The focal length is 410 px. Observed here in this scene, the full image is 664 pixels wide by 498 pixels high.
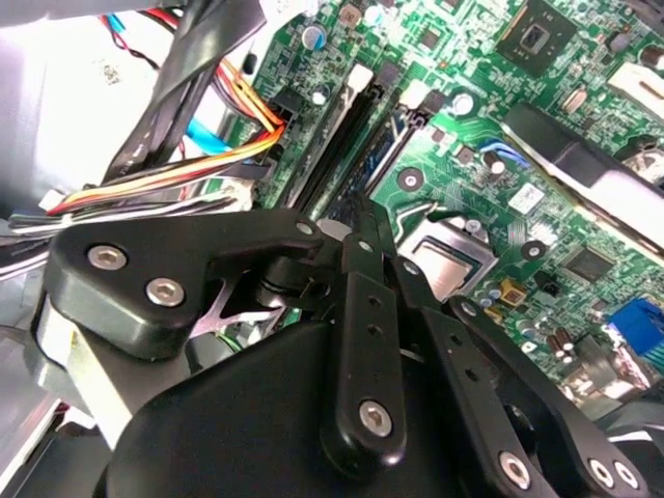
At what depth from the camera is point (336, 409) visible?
0.064 m

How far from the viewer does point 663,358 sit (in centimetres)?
19.9

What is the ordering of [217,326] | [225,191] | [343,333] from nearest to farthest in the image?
1. [343,333]
2. [217,326]
3. [225,191]

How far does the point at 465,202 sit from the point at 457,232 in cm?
1.5

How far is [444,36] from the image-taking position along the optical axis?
15.5cm

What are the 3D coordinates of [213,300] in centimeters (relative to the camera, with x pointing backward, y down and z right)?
(-10.0, 1.3, -2.8)

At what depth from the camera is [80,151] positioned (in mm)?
205

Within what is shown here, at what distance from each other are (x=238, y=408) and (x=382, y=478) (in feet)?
0.083

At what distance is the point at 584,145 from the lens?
0.359ft

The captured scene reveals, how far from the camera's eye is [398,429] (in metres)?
0.066

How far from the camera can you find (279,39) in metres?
0.158

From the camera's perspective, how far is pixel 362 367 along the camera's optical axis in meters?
0.074

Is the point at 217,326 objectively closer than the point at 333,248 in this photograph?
Yes

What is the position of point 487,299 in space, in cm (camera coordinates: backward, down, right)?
(-21.6, 2.8, 8.2)

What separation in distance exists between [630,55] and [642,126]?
1.23 inches

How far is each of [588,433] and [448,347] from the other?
0.122 ft

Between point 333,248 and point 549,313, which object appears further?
point 549,313

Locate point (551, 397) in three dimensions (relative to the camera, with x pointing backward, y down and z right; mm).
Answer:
(-99, 37, 54)

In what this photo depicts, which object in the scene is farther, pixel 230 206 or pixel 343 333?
pixel 230 206

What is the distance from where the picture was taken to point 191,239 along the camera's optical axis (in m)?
0.092

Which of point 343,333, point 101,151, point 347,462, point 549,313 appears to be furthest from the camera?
point 549,313

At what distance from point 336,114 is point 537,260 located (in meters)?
0.129

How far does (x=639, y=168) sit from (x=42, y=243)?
0.794 feet
